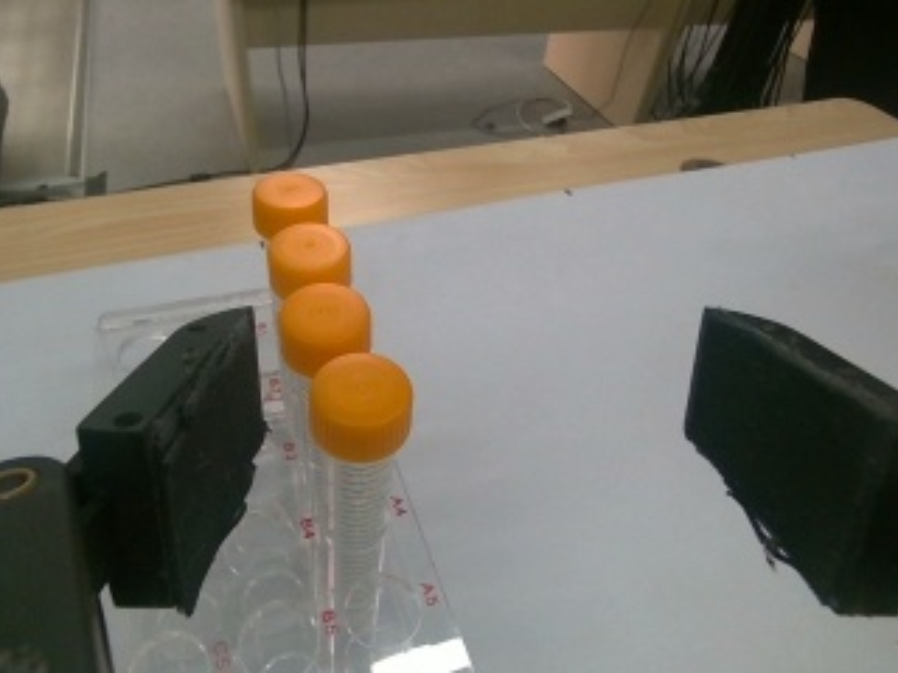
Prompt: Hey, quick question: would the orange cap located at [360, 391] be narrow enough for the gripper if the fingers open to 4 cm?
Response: yes

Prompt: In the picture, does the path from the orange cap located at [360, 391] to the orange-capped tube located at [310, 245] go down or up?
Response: up

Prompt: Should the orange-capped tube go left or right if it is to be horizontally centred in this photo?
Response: right

